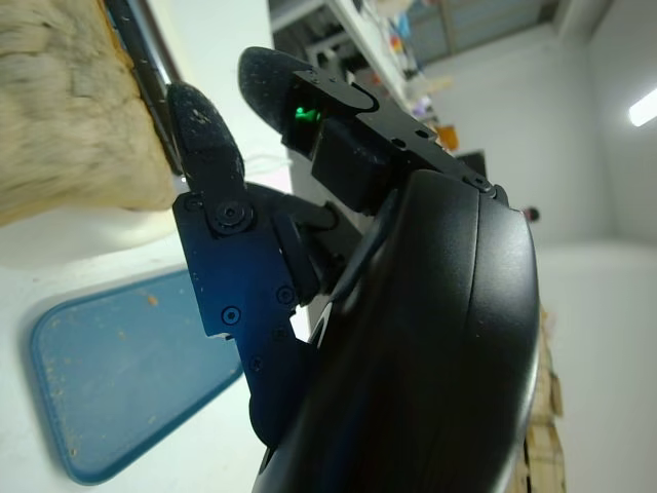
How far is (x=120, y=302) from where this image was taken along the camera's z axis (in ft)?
1.018

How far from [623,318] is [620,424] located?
0.941 metres

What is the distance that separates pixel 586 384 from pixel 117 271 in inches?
152.08

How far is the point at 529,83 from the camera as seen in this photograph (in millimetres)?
4000

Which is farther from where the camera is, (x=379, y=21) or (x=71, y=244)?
(x=379, y=21)

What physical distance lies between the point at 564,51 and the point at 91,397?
561.9 cm

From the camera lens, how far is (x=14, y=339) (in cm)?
23.9

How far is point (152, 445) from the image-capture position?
0.310m

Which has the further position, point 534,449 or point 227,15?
point 534,449

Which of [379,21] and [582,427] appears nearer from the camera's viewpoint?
[379,21]

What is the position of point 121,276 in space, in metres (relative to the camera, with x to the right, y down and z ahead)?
(-0.202, 0.037, 0.318)

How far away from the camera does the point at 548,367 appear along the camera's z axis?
2.827 m

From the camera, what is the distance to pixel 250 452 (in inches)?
17.50

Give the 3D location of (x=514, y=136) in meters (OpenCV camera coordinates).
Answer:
(2.593, -1.377, 4.015)

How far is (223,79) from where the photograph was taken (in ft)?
1.546

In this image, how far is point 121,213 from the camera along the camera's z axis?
168mm

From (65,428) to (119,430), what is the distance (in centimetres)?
5.1

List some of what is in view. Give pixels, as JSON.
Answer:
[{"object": "bread", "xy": [72, 114]}]
